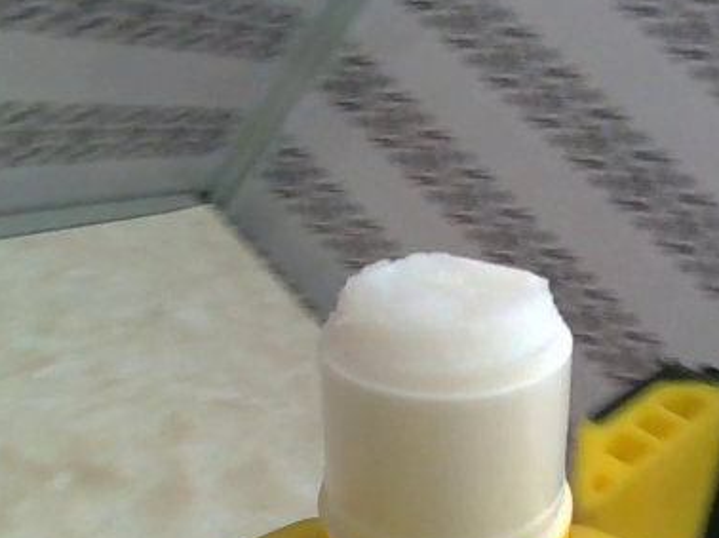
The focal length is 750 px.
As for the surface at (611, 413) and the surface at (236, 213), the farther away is the surface at (236, 213).
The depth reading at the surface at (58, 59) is 624 millimetres.
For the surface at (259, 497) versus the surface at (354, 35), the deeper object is the surface at (354, 35).
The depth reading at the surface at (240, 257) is 839 millimetres.
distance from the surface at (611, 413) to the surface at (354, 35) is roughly 695 millimetres
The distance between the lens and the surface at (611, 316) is 737 millimetres.
